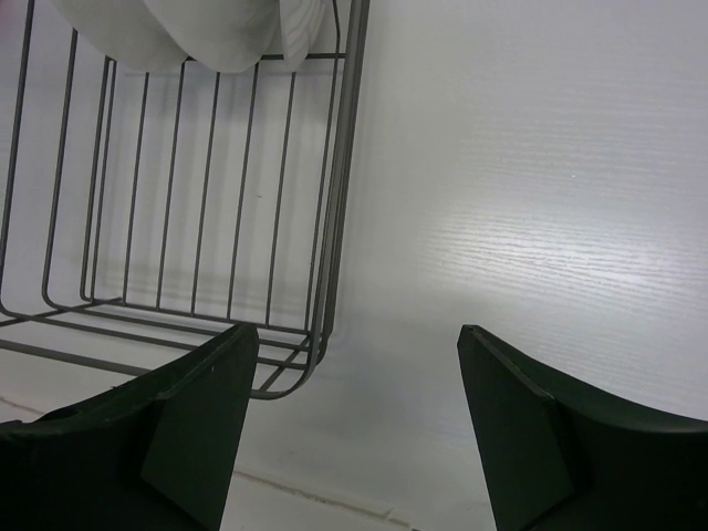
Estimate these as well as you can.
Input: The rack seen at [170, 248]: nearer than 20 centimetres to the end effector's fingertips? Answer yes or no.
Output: No
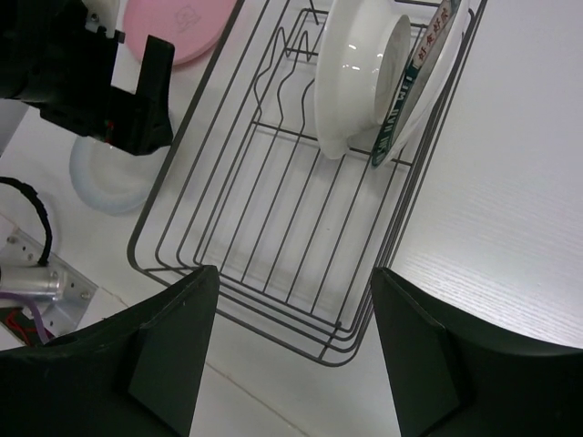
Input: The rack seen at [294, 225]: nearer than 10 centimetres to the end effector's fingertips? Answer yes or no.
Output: No
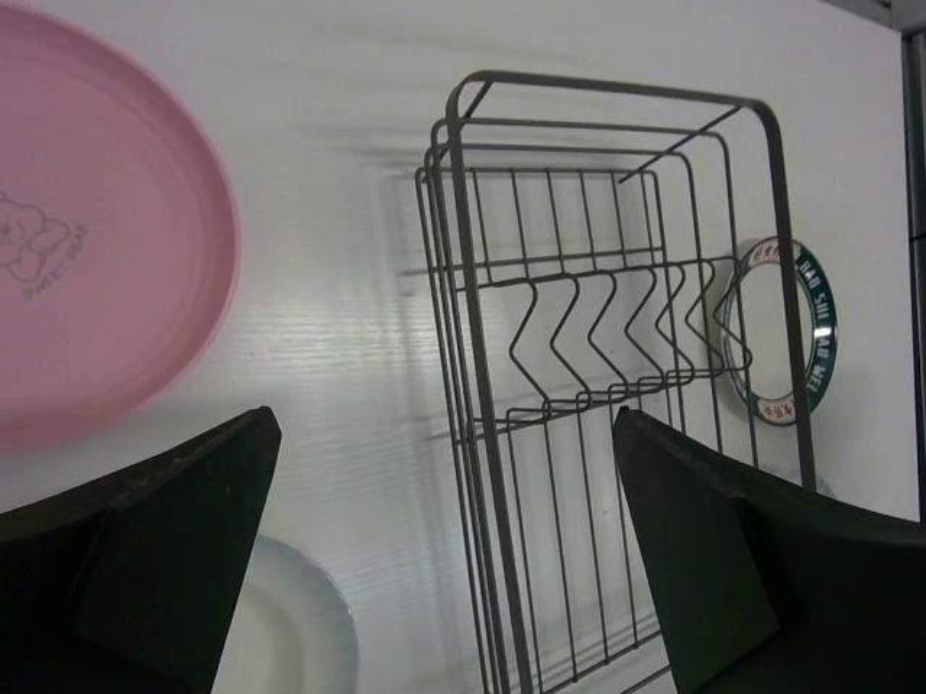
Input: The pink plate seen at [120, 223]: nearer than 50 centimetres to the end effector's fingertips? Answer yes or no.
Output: Yes
